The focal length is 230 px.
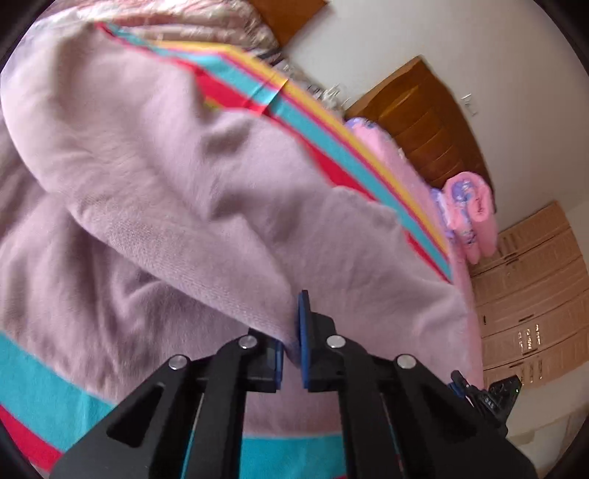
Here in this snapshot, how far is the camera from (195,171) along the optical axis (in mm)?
135

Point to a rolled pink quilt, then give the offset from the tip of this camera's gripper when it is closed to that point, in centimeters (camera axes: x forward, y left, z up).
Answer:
[471, 210], offset (107.3, -121.2, 25.6)

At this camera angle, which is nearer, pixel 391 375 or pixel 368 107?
pixel 391 375

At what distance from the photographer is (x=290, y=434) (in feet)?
0.38

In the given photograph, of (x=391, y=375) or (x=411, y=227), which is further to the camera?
(x=411, y=227)

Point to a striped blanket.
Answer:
[44,401]

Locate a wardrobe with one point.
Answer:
(533,294)

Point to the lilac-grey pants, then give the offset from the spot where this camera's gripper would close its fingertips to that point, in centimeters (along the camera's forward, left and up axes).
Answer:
(191,192), offset (0.1, 6.5, 6.7)

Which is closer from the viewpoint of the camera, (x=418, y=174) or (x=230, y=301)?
(x=230, y=301)

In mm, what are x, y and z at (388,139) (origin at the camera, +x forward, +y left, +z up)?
(1218, -585, 638)

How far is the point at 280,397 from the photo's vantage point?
12.5 cm

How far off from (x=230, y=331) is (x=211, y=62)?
0.33 m

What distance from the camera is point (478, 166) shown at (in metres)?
1.35

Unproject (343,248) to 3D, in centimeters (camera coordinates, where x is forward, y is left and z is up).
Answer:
(19.4, -4.2, -0.5)

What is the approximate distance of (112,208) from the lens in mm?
88

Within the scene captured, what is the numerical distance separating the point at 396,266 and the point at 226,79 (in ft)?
1.02

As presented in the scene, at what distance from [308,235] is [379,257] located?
8.5 cm

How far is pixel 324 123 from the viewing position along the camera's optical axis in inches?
13.83

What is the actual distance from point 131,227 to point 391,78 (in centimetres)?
156.0

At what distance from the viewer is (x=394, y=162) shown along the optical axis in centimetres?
103.2

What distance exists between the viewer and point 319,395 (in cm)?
14.3
